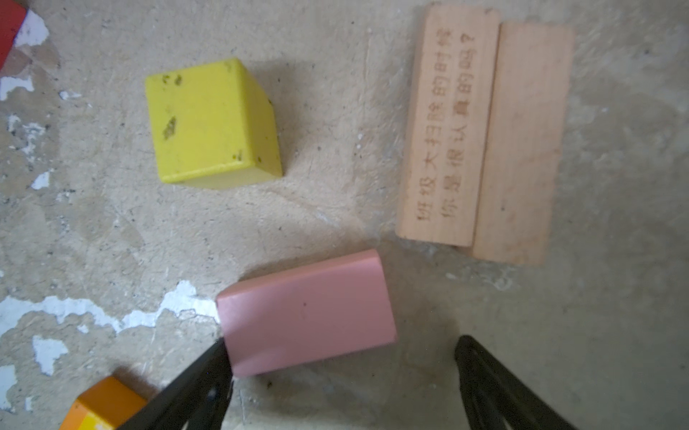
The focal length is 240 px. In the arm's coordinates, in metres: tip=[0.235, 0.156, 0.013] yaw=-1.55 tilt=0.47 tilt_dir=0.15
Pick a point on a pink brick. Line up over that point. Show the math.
Pink brick: at (309, 313)
Spot straight below the gripper: (341, 352)
Offset right in the picture ≈ -0.010 m
Offset up in the picture ≈ 0.018 m
Picture right, in the arm's axes = (cos(yaw), sin(yaw)) = (cos(-1.55), sin(-1.55)) = (0.021, -1.000)
Picture up, in the arm's axes = (-sin(yaw), cos(yaw)) = (1.000, 0.021)
Move = offset right × picture right + offset up × picture up = -0.010 × (0.021, -1.000) + 0.018 × (1.000, 0.021) = (0.018, 0.010) m
Target = tip + move = (0.235, 0.156) + (0.018, 0.010) = (0.253, 0.166) m
Length of the move = √(0.018² + 0.010²) = 0.021 m
Lined up before moving (within 0.02 m)? 0.021 ≥ 0.02, so no
